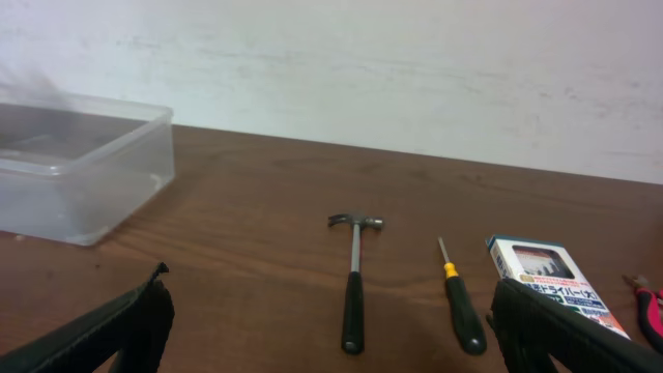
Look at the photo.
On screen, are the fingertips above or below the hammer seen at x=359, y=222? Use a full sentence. The fingertips appear below the hammer seen at x=359, y=222 in the picture.
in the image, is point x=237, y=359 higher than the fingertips No.
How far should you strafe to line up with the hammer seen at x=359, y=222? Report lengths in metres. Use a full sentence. Lining my fingers up with the hammer seen at x=359, y=222 takes a sideways move of 0.036 m right.
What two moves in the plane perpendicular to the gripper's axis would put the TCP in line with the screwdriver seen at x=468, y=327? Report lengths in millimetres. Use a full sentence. The sideways and vertical offset from the gripper's axis to the screwdriver seen at x=468, y=327 is 117 mm right and 155 mm down.
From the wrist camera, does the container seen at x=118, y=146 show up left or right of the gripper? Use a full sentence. To grasp the container seen at x=118, y=146, the jaws have to slide left.
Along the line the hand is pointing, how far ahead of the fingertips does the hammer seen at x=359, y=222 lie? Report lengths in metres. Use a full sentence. The gripper's remaining advance to be level with the hammer seen at x=359, y=222 is 0.282 m.
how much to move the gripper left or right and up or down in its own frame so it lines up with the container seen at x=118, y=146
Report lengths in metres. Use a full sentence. The in-plane displacement from the gripper axis to the container seen at x=118, y=146 amounts to 0.219 m left and 0.036 m down.
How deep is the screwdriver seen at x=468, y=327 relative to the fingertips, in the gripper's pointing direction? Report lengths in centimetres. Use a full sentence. Only counting the approach direction, the screwdriver seen at x=468, y=327 is forward of the fingertip plane by 13.5 cm.
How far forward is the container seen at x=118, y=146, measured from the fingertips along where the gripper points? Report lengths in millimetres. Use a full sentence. Along where the gripper points, the separation between its tips and the container seen at x=118, y=146 is 258 mm.
